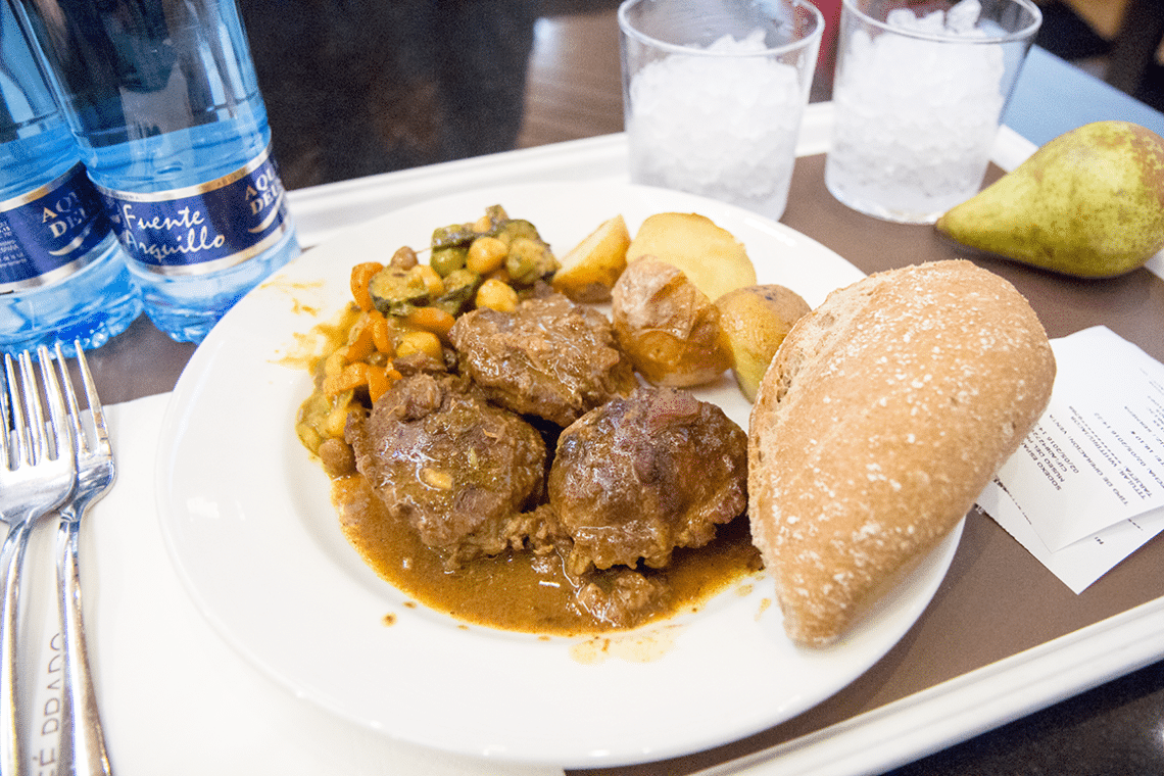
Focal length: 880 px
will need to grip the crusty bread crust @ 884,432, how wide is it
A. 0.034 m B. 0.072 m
B.

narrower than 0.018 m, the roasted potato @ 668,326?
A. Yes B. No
B.

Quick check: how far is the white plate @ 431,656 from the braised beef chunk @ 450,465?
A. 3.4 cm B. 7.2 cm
B.

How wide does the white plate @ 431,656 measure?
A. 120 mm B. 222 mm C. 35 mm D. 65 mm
B.

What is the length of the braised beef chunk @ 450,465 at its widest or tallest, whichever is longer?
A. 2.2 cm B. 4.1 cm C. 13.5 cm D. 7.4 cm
D.

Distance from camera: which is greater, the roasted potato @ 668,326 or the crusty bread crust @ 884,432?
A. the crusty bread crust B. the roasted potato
B.

